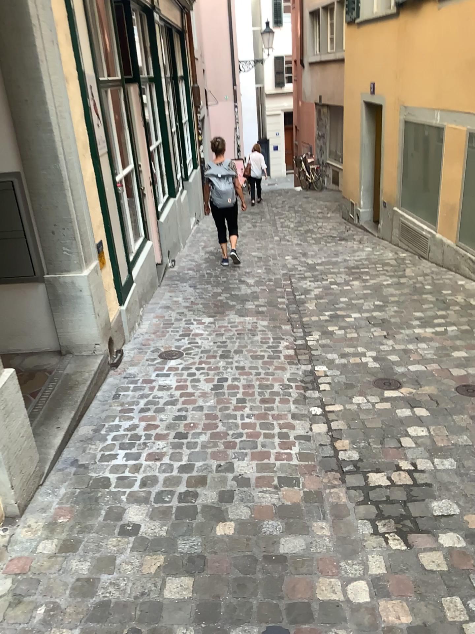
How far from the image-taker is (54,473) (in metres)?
2.55

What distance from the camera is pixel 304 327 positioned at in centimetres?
458

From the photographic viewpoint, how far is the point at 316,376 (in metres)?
3.61

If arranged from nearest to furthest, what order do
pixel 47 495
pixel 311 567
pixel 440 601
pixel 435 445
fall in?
pixel 440 601 → pixel 311 567 → pixel 47 495 → pixel 435 445

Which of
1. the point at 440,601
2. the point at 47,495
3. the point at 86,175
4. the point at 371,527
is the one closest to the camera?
the point at 440,601

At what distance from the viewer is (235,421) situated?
3.06m

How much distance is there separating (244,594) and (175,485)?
72 cm

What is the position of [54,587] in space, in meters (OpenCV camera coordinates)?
(-0.66, 1.00, 1.90)

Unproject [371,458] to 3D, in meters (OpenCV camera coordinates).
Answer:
(0.67, 0.74, 2.62)

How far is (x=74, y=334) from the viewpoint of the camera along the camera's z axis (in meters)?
3.56

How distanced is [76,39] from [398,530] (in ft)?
11.0

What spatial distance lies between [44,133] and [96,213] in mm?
676

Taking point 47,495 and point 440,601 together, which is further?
point 47,495

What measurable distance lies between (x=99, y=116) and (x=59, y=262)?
3.45 feet

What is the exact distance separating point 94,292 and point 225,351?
1.15m

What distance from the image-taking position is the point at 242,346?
4184mm

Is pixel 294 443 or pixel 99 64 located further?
pixel 99 64

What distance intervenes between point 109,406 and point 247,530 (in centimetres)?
141

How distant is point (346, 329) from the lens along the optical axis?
4.48 metres

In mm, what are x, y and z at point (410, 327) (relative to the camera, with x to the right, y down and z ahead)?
(1484, 143, 4473)

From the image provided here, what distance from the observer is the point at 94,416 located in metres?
3.13

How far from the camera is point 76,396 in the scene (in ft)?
10.5

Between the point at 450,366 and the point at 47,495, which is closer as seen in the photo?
the point at 47,495
